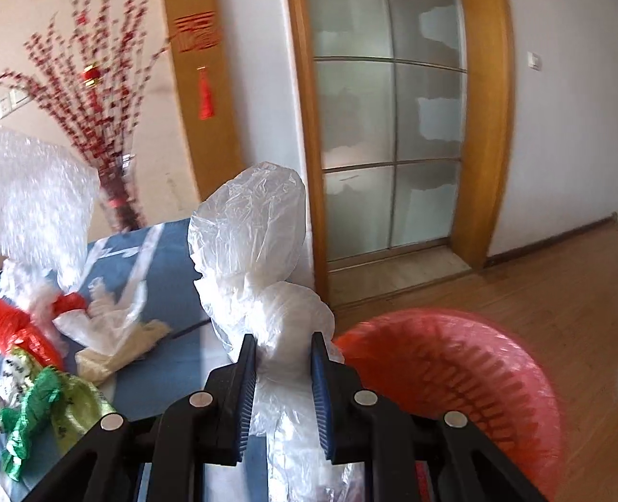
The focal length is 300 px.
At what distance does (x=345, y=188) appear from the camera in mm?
1376

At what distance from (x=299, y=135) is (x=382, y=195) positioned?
0.69m

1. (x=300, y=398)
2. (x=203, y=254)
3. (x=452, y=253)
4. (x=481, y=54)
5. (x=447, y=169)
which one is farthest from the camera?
(x=452, y=253)

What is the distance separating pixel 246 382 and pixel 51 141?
106.8 centimetres

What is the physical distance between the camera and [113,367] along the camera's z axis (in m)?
0.23

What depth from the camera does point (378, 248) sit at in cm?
162.5

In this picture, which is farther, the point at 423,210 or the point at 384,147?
the point at 423,210

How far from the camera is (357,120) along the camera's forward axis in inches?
47.69

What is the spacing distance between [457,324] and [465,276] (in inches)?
54.36

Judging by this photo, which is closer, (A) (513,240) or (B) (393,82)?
(B) (393,82)

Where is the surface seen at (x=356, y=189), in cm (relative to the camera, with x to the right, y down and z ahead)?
(23.1, -29.7, 139.4)

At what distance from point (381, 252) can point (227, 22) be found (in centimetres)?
134.9

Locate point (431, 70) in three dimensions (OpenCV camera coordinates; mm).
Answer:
(602, -871, 1150)

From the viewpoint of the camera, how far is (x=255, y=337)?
0.361 feet

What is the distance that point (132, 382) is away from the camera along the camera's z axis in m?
0.24

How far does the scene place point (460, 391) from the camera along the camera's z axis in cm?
33.6

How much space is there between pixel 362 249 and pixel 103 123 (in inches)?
53.74

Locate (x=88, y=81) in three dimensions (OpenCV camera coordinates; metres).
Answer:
(-0.292, -0.242, 0.272)

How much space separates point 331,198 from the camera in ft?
4.54

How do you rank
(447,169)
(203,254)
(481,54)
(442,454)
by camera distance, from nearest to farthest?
(442,454) < (203,254) < (481,54) < (447,169)

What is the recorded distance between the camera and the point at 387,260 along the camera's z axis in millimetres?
1643

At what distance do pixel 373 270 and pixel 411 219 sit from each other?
14.25 inches

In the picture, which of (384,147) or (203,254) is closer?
(203,254)
